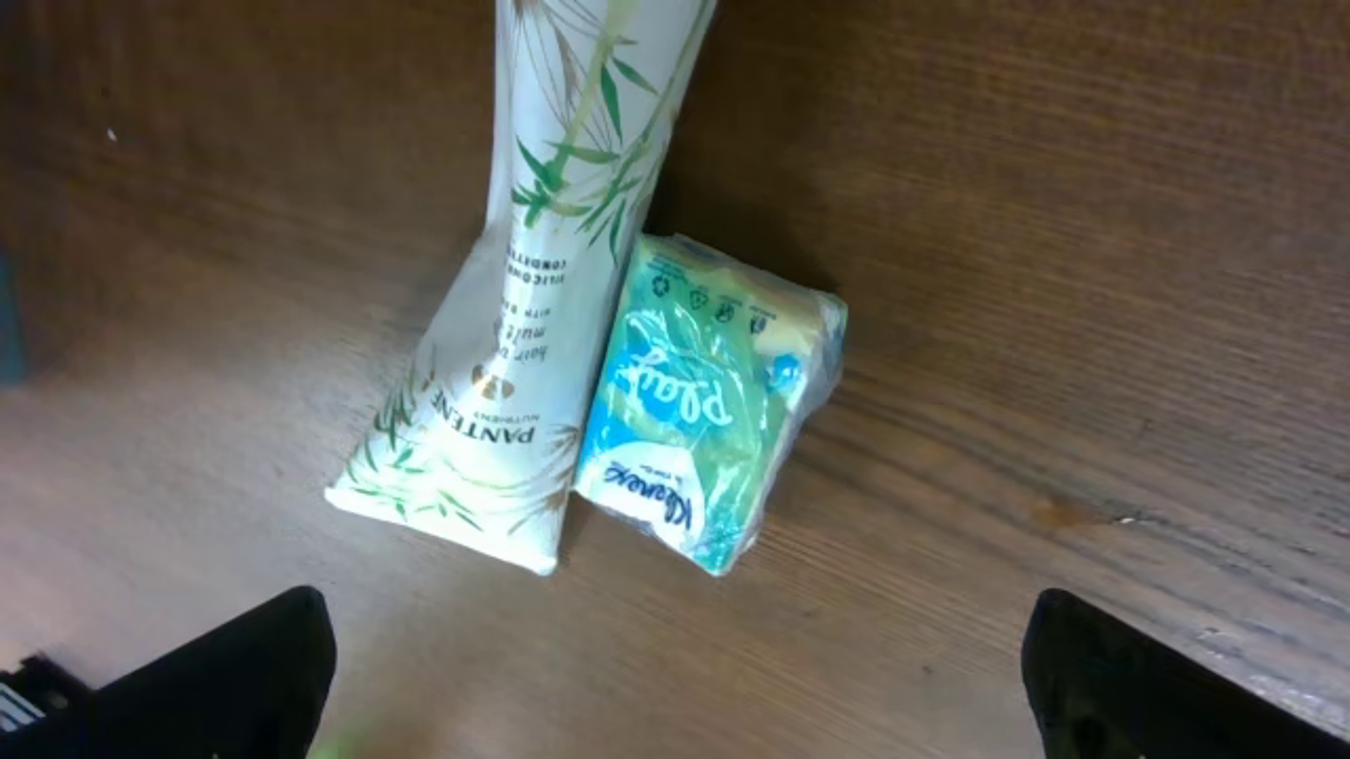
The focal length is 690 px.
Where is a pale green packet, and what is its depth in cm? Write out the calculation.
Location: (720, 372)
Edge pixels: (604, 369), (790, 442)
Size in the image = sqrt((790 - 604)^2 + (442 - 369)^2) = 200 px
Real size: about 4.9 cm
Distance = focal length * real size / size in the image = 690 * 4.9 / 200 = 16.9 cm
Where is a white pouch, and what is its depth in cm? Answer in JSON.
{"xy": [460, 464], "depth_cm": 18.6}
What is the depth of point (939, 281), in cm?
16.2
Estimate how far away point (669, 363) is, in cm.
16.2
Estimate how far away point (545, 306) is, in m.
0.159
